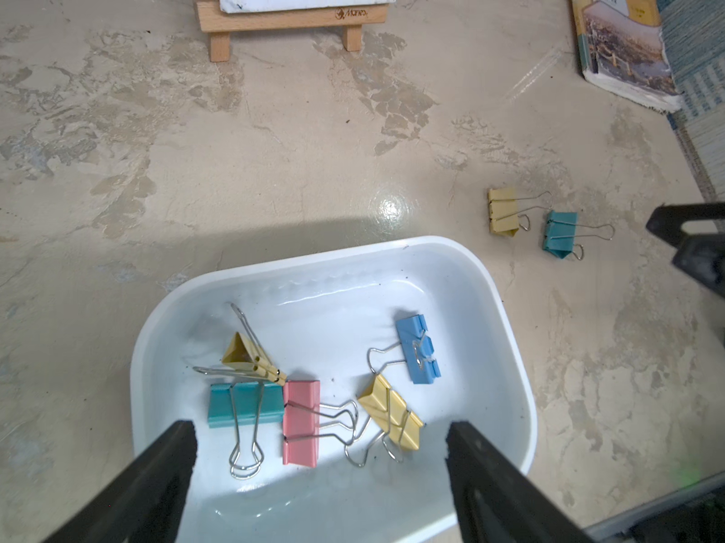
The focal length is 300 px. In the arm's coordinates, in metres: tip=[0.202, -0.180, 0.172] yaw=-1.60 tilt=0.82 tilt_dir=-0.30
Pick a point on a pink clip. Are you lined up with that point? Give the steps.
Pink clip: at (301, 391)
Where the gripper would land if lowered vertically: (274, 398)
Error right in the picture ≈ 0.019 m
Error up in the picture ≈ 0.005 m
Picture right, in the arm's axes = (cos(yaw), sin(yaw)) = (cos(-1.60), sin(-1.60)) = (-0.029, -1.000)
Picture up, in the arm's axes = (-sin(yaw), cos(yaw)) = (1.000, -0.029)
Move = error right × picture right + error up × picture up = 0.019 × (-0.029, -1.000) + 0.005 × (1.000, -0.029) = (0.004, -0.019) m
Goal = tip + move = (0.202, -0.180) + (0.004, -0.019) = (0.206, -0.199) m
Distance to move = √(0.004² + (-0.019)²) = 0.019 m
Lined up (within 0.02 m)? 0.019 < 0.02, so yes
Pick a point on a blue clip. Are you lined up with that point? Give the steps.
Blue clip: at (416, 342)
Where the gripper would land if lowered vertically: (274, 398)
Error right in the picture ≈ 0.113 m
Error up in the picture ≈ 0.038 m
Picture right, in the arm's axes = (cos(yaw), sin(yaw)) = (cos(-1.60), sin(-1.60)) = (-0.029, -1.000)
Picture up, in the arm's axes = (-sin(yaw), cos(yaw)) = (1.000, -0.029)
Move = error right × picture right + error up × picture up = 0.113 × (-0.029, -1.000) + 0.038 × (1.000, -0.029) = (0.035, -0.114) m
Goal = tip + move = (0.202, -0.180) + (0.035, -0.114) = (0.237, -0.294) m
Distance to move = √(0.035² + (-0.114)²) = 0.119 m
Lined up (within 0.02 m)? 0.119 ≥ 0.02, so no
